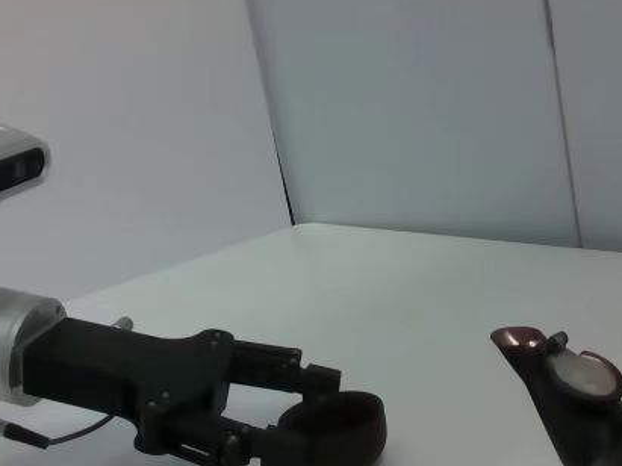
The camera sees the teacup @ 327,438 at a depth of 415 mm.
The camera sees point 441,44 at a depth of 788 mm.
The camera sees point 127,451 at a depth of 503 mm.
